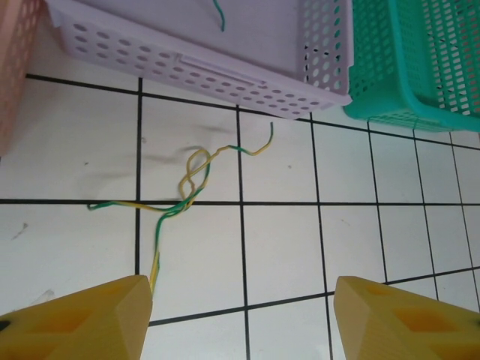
The tiles at column 75, row 150: which way does the lilac basket at column 188, row 67 have to move to get there, right or left? Return JSON. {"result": "left"}
Quick check: if the gripper pushes 40 cm straight ahead, do the fingertips stop short of the tiles at column 75, row 150? Return JSON. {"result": false}
would the gripper's fingertips end up beyond the lilac basket at column 188, row 67 after going 30 cm forward? Return JSON. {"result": true}
To get to the tiles at column 75, row 150, what vertical direction in the photo does the lilac basket at column 188, row 67 need to move in? Return JSON. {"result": "down"}
